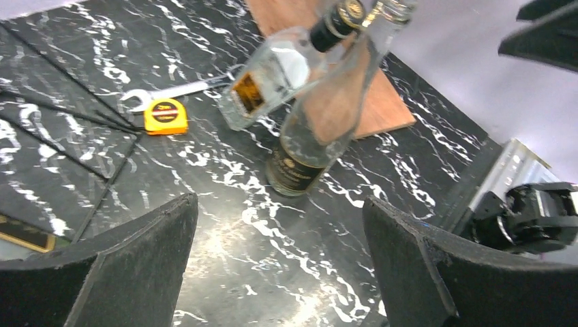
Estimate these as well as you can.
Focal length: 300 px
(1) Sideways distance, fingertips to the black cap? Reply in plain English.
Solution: Just about 2.1 inches to the right.
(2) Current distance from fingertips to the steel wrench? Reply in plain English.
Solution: Distance is 15.5 inches.
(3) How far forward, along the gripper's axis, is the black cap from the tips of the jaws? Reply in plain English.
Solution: 6.8 inches.
